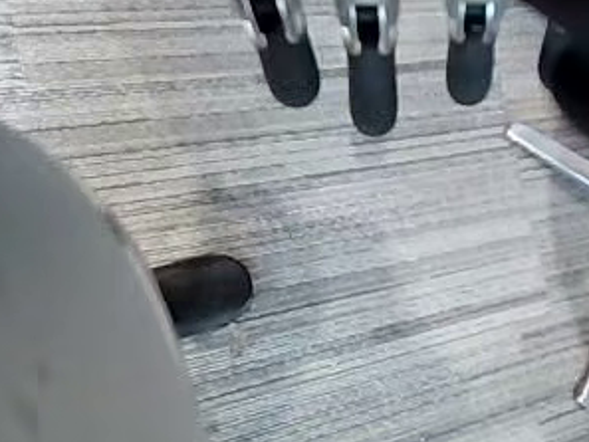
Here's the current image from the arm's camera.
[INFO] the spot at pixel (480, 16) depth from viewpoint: 13.8 centimeters.
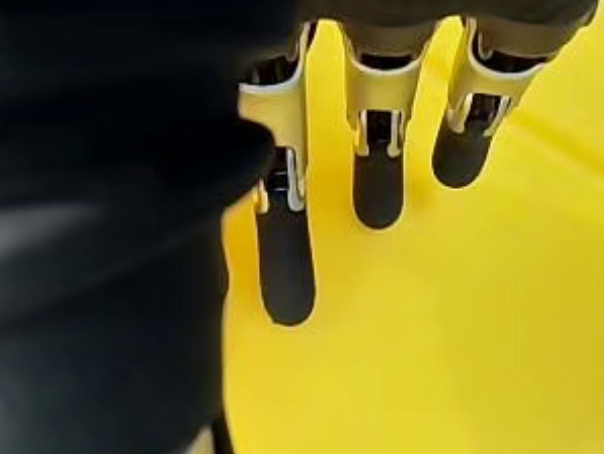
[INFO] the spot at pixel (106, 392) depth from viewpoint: 5.3 centimeters.
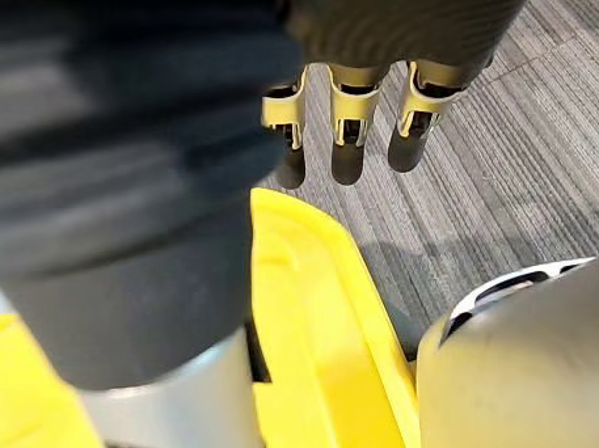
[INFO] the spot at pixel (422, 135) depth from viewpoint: 15.0 centimeters.
